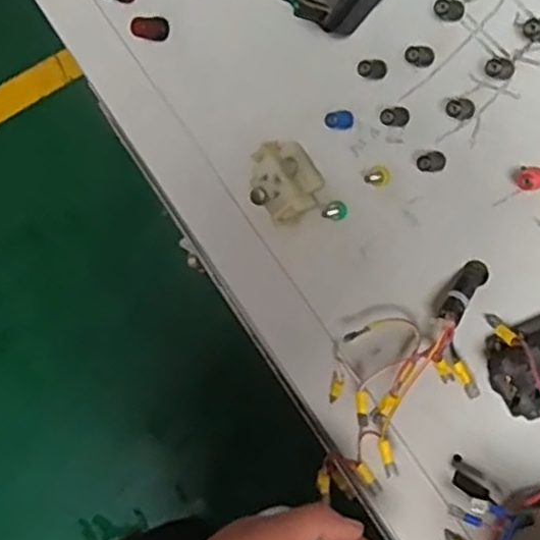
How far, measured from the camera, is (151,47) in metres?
0.559

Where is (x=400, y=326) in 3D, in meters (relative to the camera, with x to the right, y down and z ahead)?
(0.086, 0.037, 0.466)

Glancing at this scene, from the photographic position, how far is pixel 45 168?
166.1 centimetres

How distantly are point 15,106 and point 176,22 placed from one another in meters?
1.306

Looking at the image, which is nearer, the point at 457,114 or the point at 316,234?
the point at 457,114

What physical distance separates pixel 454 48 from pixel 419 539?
32.8cm

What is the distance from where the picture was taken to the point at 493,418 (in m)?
0.464

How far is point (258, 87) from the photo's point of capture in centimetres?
51.5

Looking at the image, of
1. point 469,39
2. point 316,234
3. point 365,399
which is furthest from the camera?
point 316,234

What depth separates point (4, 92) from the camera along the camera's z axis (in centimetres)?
173.7

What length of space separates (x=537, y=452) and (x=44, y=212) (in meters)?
1.390

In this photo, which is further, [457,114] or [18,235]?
[18,235]

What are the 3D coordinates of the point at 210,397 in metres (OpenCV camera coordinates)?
(-0.130, 0.282, 1.613)

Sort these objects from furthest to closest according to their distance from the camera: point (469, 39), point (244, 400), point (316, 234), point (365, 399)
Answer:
point (244, 400)
point (316, 234)
point (365, 399)
point (469, 39)

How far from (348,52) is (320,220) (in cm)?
11.7

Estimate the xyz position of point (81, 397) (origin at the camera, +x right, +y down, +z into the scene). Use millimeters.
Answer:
(-425, 287, 1671)

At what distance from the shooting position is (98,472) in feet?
5.522

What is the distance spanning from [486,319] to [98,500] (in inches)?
56.32

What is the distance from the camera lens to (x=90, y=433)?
1682 millimetres

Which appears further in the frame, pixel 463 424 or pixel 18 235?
pixel 18 235

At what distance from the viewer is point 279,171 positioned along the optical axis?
0.480 metres

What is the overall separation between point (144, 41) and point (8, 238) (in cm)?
120.2

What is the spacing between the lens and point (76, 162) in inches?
64.76
